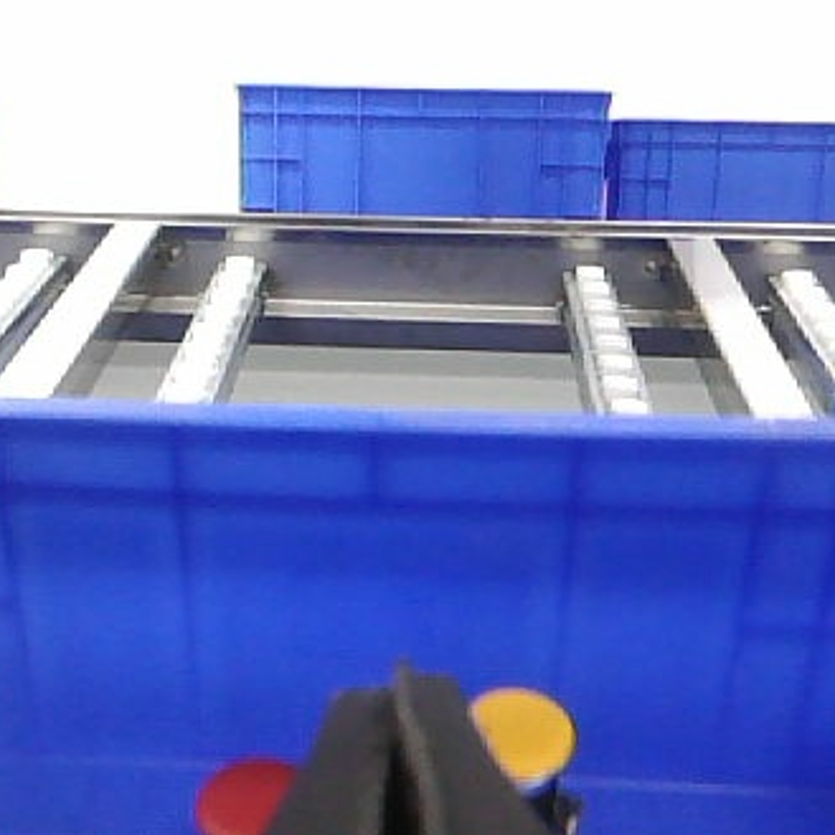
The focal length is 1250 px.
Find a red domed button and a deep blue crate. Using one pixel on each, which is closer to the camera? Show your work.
Red domed button: pixel (239, 795), depth: about 39.0 cm
Deep blue crate: pixel (323, 148), depth: about 147.8 cm
Depths: 39.0 < 147.8
Answer: red domed button
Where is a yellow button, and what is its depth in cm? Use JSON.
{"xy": [526, 729], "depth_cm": 41.0}
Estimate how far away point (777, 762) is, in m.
0.486
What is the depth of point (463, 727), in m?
0.102
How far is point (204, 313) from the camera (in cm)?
100.0
